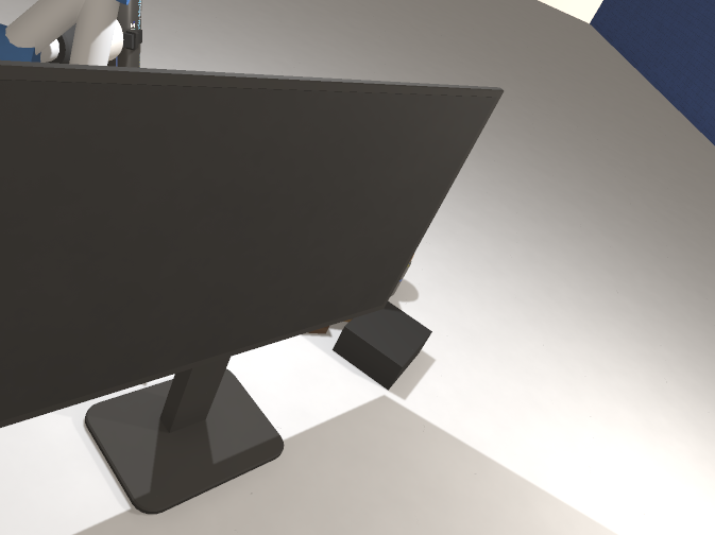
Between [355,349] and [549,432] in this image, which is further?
[549,432]

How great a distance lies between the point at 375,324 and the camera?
1.114 m

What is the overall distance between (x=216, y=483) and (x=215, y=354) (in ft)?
0.566

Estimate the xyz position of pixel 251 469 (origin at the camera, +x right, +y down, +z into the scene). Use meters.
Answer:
(-0.137, 0.262, 0.861)

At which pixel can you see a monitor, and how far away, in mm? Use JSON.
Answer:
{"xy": [172, 245], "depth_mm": 605}

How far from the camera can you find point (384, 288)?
95.1 centimetres

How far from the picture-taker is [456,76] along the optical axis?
267.1 centimetres

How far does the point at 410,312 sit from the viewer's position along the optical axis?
1.283m

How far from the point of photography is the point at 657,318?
5.509 ft

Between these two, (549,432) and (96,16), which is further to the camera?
(549,432)

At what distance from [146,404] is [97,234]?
1.301 feet

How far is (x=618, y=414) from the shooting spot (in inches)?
50.71

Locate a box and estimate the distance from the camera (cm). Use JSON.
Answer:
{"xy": [382, 343], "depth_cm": 108.2}

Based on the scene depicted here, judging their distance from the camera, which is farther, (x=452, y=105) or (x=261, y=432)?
(x=261, y=432)

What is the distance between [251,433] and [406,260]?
318mm

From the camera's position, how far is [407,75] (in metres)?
2.433

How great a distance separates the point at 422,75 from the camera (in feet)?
8.215

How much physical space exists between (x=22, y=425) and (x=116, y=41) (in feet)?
1.903

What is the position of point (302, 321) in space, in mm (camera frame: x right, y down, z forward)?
(-71, 69, 859)
